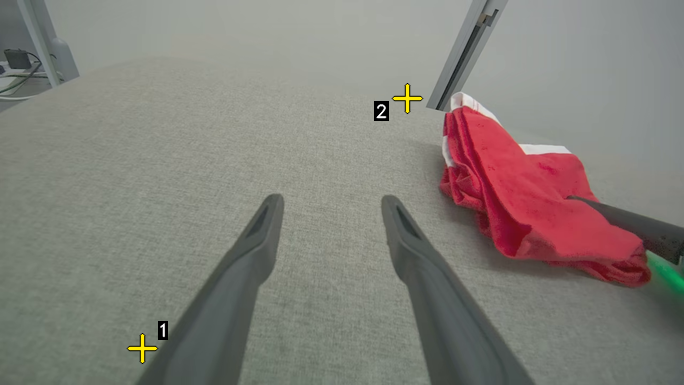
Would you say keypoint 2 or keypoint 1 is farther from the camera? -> Keypoint 2.
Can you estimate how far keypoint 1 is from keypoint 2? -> 0.700 m.
